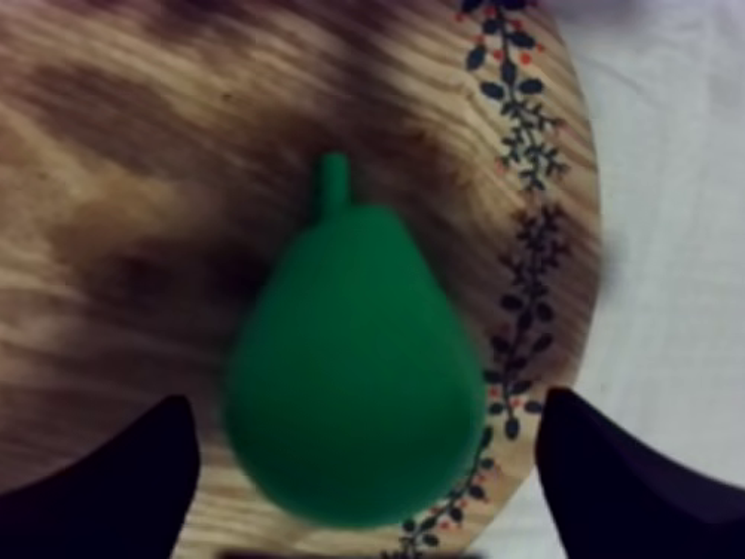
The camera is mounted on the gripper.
the pear located at [356, 387] depth estimate: 0.117 meters
estimated width of the pear located at [356, 387]: 0.057 meters
distance camera to the round wooden board located at [106, 128]: 0.137 meters
